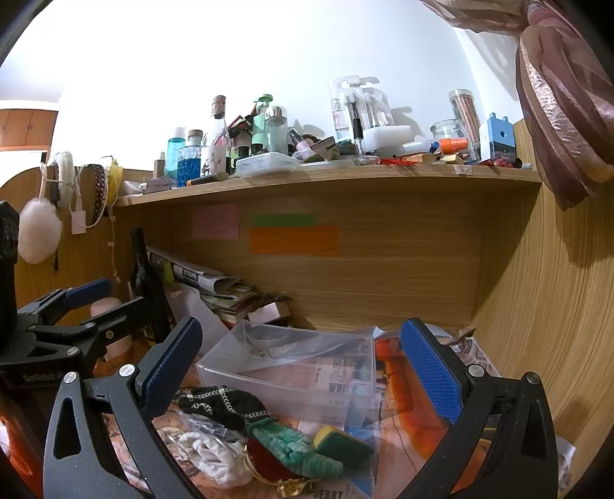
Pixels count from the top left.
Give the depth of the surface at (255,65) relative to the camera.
19.1 in

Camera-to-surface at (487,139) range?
9.6 in

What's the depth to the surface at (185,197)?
14.0 in

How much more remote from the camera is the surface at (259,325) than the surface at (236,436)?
9.0 in

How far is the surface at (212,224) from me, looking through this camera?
22.6 in

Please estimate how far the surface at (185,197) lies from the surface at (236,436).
14.3 in

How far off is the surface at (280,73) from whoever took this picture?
18.6 in

